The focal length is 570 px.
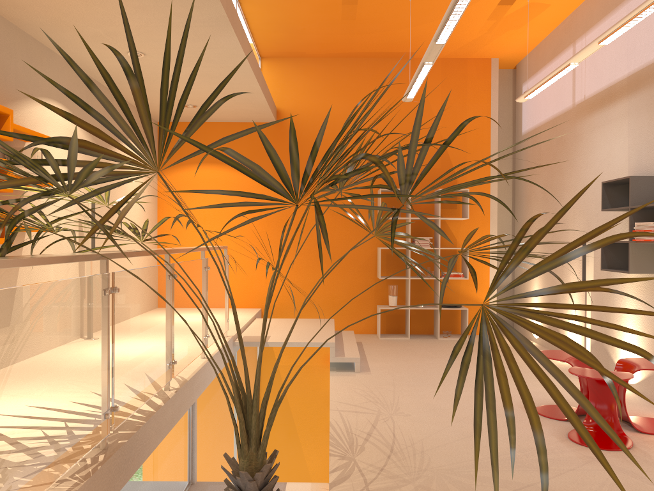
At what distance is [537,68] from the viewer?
734 cm

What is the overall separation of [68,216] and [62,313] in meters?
0.77

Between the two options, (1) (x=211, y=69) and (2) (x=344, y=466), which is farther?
(1) (x=211, y=69)

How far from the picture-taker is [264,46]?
24.5 ft

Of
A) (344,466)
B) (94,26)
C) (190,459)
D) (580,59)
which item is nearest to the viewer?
(344,466)

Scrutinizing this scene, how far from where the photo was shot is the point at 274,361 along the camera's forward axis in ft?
26.0

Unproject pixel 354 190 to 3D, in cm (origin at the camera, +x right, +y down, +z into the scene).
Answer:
(39, -76, 791)

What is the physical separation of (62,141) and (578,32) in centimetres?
593

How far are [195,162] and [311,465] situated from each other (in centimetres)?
456

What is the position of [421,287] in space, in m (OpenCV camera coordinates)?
(1.33, 0.58, 7.92)

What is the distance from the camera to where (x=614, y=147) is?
5334 millimetres

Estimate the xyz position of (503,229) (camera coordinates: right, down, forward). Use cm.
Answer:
(262, -24, 840)

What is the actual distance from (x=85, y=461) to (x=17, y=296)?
3.31 feet

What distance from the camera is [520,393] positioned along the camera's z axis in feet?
5.22

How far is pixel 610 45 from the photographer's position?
5.42 metres

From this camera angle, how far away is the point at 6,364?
1.75 metres

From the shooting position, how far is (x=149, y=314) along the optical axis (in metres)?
3.14

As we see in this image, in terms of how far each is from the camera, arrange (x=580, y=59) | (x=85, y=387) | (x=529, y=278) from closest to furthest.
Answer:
(x=529, y=278) → (x=85, y=387) → (x=580, y=59)

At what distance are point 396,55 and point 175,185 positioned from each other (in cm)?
354

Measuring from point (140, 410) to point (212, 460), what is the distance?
196 cm

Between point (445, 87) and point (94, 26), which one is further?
point (445, 87)

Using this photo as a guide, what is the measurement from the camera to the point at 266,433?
2.55 m

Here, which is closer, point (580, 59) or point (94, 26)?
point (94, 26)
